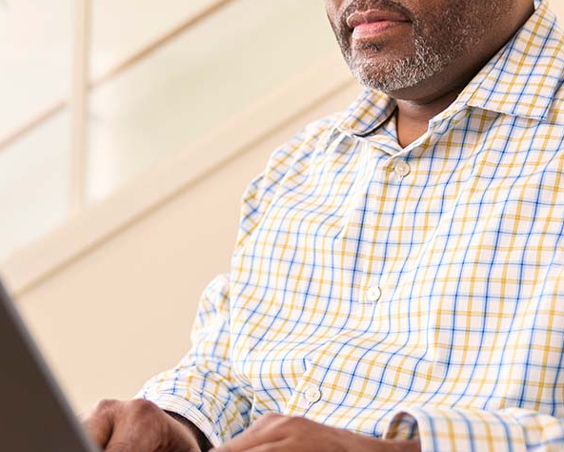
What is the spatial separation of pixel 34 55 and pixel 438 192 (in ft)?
5.42

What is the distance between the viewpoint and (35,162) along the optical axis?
8.50ft

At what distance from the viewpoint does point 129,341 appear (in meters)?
2.25

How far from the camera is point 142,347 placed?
2241 mm

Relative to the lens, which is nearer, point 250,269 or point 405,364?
point 405,364

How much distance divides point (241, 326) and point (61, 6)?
1530mm

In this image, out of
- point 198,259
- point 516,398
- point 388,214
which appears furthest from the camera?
point 198,259

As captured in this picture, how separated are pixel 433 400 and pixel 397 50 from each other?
39 cm

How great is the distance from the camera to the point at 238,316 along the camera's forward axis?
1.27 m

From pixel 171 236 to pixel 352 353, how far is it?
1.21 meters

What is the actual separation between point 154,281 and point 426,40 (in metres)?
1.18

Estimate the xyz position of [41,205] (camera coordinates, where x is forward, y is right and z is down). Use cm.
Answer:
(254, -54, -5)

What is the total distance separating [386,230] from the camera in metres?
1.18

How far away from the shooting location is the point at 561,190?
3.40ft

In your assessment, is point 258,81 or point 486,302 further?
point 258,81

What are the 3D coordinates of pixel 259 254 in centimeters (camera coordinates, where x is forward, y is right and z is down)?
(130, -3, 3)

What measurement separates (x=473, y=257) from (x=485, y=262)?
1 cm

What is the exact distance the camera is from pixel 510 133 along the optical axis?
3.71ft

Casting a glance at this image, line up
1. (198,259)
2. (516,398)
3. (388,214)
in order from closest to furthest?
(516,398) → (388,214) → (198,259)

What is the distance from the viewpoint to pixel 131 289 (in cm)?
227

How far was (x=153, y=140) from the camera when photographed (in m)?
2.46

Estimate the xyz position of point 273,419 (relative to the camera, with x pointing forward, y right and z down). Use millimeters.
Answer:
(725, -5, 124)

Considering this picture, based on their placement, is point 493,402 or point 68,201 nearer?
point 493,402
